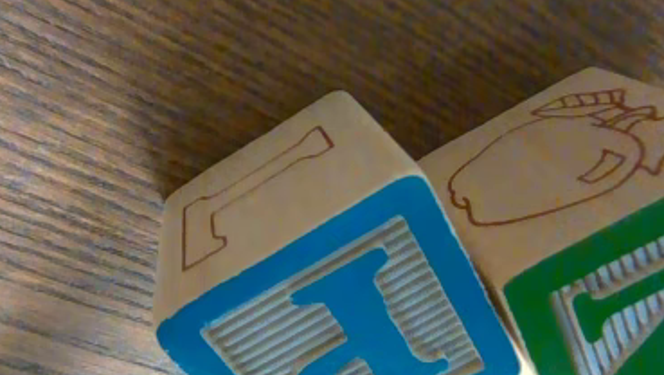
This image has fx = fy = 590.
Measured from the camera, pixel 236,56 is 7.6 centimeters away.
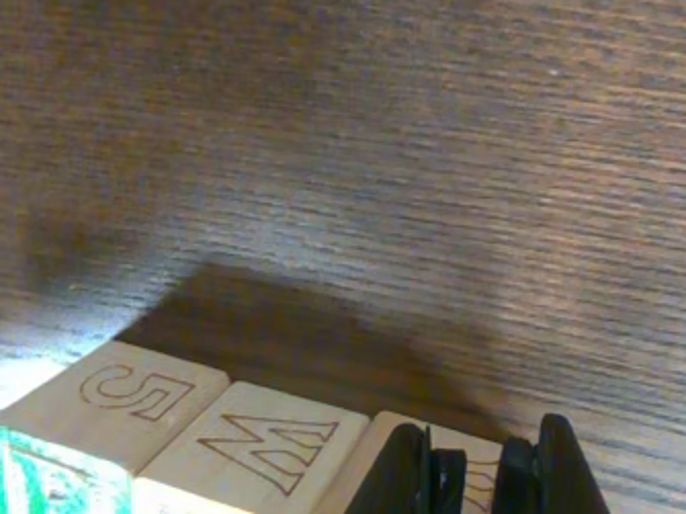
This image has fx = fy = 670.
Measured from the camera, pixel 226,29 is 11.5 centimeters away.
